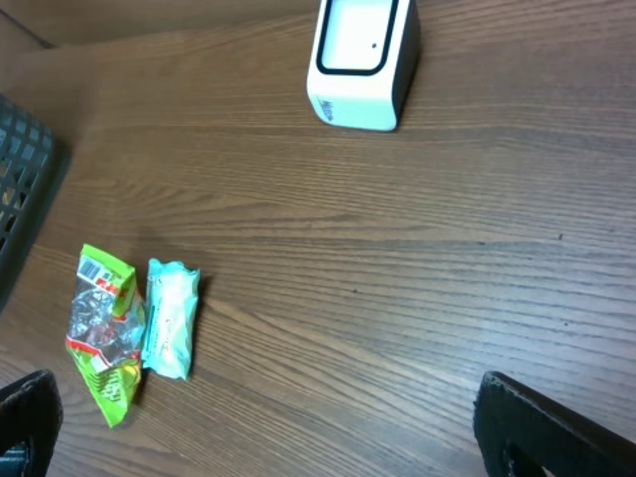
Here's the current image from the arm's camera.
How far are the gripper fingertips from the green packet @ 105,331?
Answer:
16.2 inches
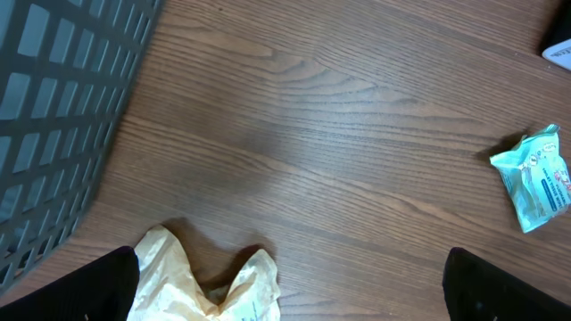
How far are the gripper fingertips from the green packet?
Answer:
15.2 inches
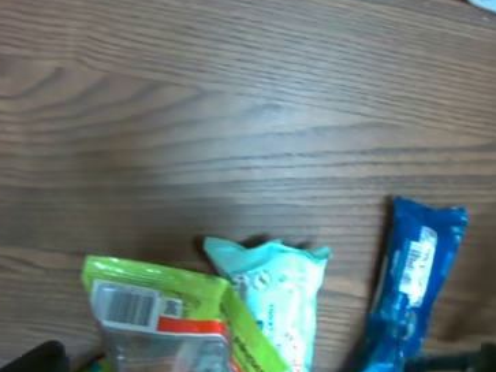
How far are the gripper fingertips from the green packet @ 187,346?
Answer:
6.9 inches
